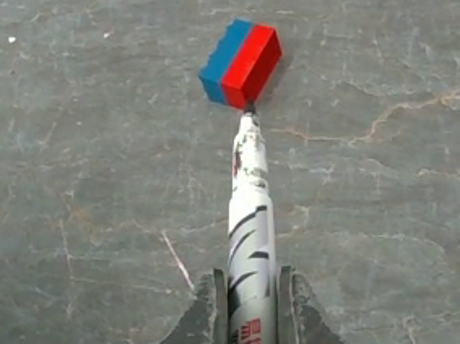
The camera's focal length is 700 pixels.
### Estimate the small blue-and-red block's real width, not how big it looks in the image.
4.7 cm

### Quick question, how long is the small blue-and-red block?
7.4 cm

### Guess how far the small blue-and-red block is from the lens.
56.1 cm

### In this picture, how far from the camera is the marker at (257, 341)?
10.4 cm

